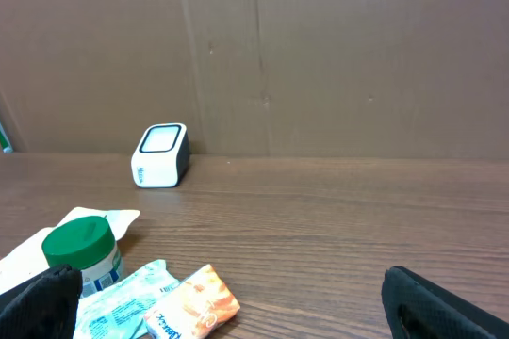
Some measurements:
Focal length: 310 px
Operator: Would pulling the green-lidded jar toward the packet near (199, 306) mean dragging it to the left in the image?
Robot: no
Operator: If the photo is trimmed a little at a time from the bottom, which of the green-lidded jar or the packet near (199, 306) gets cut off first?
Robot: the packet
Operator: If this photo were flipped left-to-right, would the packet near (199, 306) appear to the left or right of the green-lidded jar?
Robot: left
